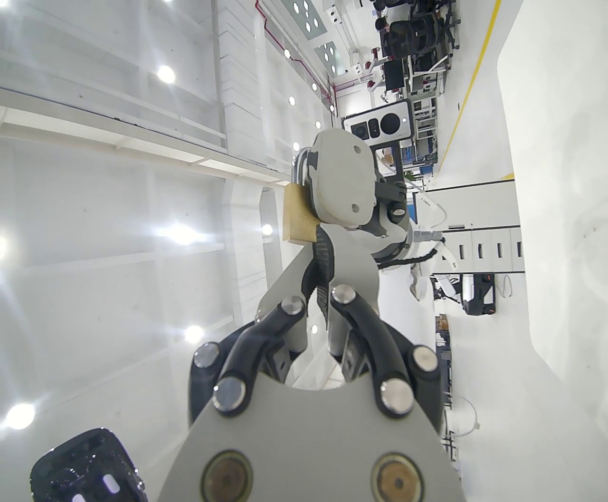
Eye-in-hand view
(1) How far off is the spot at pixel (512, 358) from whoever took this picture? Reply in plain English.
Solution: Looks like 7.2 ft.
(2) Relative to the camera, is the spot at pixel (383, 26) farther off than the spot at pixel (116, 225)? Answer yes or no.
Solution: yes
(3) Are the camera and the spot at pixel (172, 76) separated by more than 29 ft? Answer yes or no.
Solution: no
